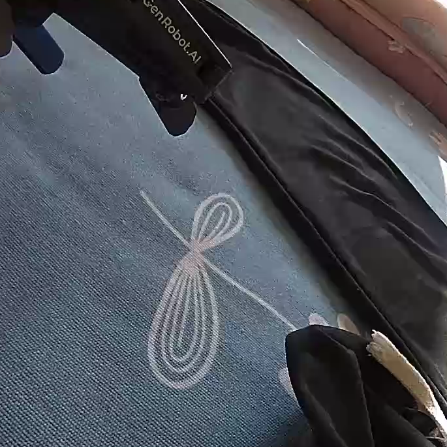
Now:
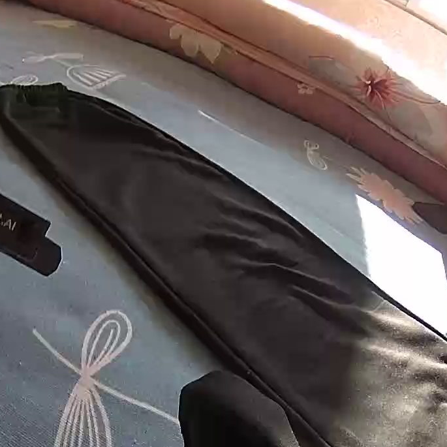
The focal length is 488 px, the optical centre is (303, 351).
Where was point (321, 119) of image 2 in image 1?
[406, 79]
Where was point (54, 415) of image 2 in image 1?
[157, 284]
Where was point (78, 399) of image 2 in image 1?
[185, 272]
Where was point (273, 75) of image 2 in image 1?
[367, 26]
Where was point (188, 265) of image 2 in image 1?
[298, 172]
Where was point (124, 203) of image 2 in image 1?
[235, 99]
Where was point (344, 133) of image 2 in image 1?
[425, 98]
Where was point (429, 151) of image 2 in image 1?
out of view
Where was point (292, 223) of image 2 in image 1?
[387, 163]
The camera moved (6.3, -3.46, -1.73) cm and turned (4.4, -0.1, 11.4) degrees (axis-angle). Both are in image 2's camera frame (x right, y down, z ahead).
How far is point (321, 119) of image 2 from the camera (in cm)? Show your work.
Match in image 1: (406, 79)
Lens distortion: too large to triangulate
Estimated depth ~ 86.3 cm
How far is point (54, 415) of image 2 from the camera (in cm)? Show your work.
Match in image 1: (157, 284)
Lens distortion: too large to triangulate
Estimated depth ~ 23.2 cm
